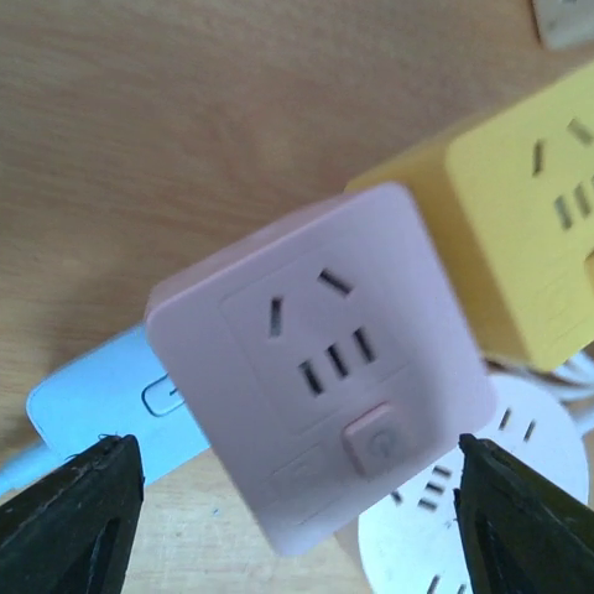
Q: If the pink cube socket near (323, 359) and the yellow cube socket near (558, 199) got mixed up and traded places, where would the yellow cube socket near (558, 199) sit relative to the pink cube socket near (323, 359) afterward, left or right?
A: left
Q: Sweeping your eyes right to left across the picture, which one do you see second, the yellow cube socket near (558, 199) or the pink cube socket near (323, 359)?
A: the pink cube socket
